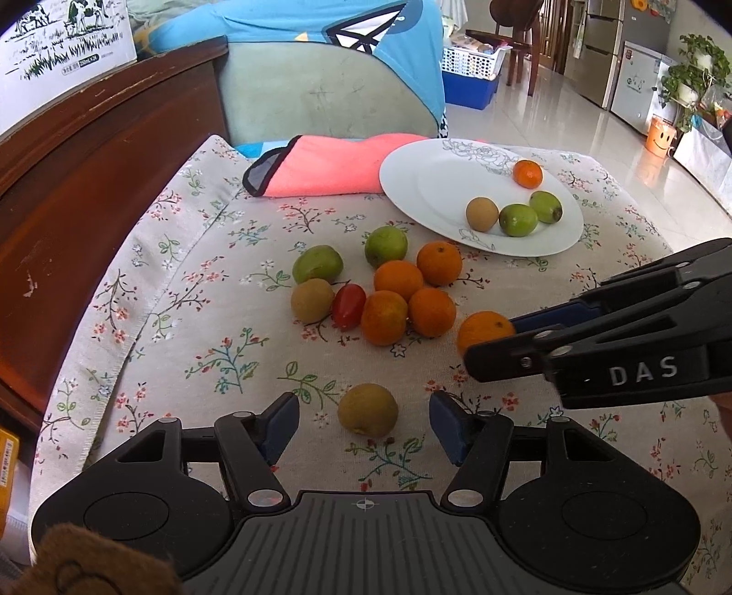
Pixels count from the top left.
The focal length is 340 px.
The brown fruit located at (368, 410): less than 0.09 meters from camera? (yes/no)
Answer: no
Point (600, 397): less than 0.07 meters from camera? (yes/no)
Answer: no
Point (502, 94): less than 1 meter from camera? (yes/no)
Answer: no
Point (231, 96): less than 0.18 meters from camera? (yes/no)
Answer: no
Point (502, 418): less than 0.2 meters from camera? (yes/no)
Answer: yes
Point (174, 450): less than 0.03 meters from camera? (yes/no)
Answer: no
